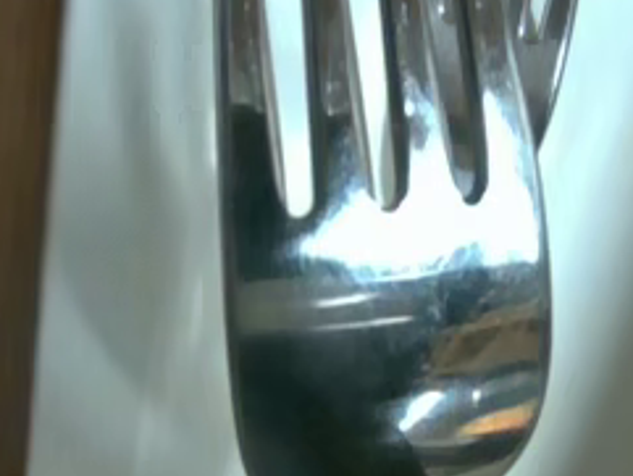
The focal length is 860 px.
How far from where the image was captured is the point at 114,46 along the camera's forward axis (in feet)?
0.377

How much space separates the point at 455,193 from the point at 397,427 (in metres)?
0.023

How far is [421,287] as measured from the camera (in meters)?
0.080

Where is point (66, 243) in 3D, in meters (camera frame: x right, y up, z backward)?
(-0.037, -0.001, -0.128)

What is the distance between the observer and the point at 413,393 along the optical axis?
0.080 metres

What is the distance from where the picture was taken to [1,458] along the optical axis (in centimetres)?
22.1

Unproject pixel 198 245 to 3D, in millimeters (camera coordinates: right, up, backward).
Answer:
(-17, -1, -124)

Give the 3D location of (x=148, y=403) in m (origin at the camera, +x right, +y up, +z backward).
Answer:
(-0.026, -0.026, -0.133)

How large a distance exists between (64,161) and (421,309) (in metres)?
0.066

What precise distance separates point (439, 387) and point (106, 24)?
6.7cm

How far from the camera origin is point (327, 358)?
7.9 centimetres

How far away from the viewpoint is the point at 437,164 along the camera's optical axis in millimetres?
80

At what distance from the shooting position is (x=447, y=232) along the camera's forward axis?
80mm

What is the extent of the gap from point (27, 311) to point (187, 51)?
0.367 ft

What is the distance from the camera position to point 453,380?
80mm

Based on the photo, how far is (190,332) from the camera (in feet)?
0.433

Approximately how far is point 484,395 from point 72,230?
71mm
